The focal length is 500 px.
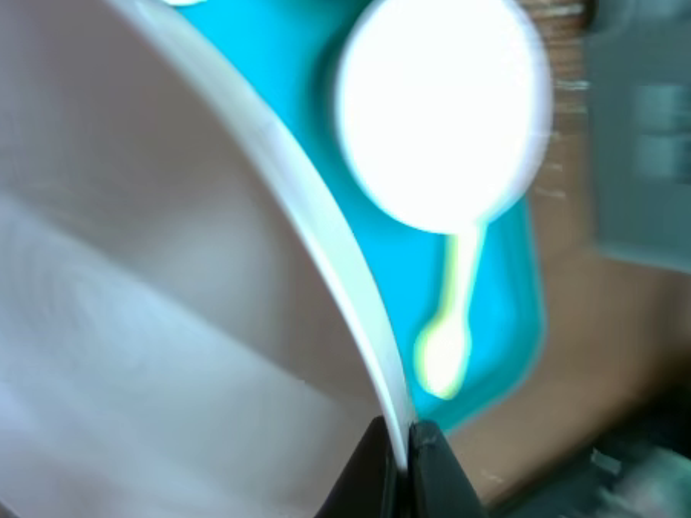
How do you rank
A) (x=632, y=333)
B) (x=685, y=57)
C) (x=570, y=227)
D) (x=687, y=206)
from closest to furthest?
(x=685, y=57)
(x=687, y=206)
(x=570, y=227)
(x=632, y=333)

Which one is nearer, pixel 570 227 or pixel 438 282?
pixel 438 282

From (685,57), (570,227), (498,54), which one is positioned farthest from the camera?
(570,227)

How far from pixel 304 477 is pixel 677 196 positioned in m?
0.31

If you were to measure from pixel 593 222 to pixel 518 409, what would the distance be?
16.0 centimetres

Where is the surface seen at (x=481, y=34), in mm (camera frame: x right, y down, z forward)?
(68, -111, 240)

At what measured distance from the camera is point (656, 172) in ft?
1.01

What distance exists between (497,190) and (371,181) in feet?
0.24

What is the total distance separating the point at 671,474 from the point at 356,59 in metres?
0.46

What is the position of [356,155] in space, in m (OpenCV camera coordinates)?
(0.006, -0.050, 0.245)

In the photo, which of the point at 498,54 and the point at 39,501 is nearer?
the point at 39,501

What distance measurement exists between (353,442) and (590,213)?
1.084 feet

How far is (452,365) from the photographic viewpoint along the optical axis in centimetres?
32.5

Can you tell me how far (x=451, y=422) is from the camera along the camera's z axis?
335 millimetres

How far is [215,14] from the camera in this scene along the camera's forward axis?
23.2 centimetres

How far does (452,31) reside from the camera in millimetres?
235

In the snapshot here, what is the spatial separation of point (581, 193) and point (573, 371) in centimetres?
15.2

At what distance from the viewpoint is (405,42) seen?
0.23m

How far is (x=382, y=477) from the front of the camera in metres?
0.07

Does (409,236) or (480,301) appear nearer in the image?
(409,236)

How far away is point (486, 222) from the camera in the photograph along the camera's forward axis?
0.32m

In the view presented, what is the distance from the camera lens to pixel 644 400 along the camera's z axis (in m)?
0.46

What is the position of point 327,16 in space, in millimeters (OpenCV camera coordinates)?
(-8, -121, 251)
